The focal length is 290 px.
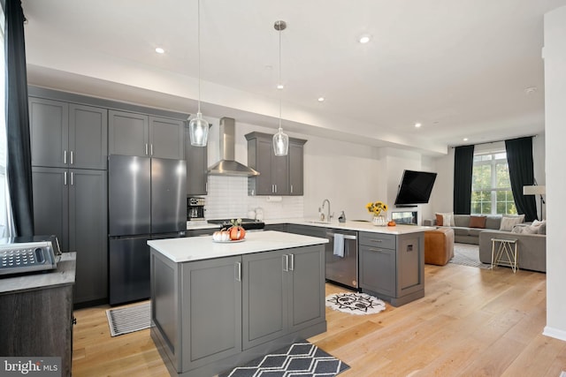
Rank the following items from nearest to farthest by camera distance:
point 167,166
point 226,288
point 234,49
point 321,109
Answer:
1. point 226,288
2. point 234,49
3. point 167,166
4. point 321,109

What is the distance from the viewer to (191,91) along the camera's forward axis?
3.93 m

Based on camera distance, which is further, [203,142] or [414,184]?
[414,184]

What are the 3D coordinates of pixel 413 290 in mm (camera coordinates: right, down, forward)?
(1658, 1304, 3750)

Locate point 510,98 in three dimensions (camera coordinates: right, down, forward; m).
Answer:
(3.72, -1.47, 4.82)

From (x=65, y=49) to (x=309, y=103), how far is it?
336 cm

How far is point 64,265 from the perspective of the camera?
193cm

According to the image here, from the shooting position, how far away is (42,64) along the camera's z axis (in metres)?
2.99

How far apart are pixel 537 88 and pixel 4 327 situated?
630cm

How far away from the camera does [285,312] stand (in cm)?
258

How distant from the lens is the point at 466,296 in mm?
3877

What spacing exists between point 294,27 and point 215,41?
2.75 feet

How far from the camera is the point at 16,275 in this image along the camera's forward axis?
163 cm

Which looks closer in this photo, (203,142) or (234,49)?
(203,142)

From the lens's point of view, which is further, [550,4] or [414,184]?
[414,184]

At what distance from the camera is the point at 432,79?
13.2 feet

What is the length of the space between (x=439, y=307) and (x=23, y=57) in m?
4.73

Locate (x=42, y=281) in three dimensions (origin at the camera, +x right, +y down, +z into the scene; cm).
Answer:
(-128, 49, 157)

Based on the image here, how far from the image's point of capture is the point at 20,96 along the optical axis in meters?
2.28

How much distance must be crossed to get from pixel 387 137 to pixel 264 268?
215 inches

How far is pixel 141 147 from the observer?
381 centimetres

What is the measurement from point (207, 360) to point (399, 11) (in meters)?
3.23

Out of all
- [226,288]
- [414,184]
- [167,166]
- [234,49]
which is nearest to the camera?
[226,288]
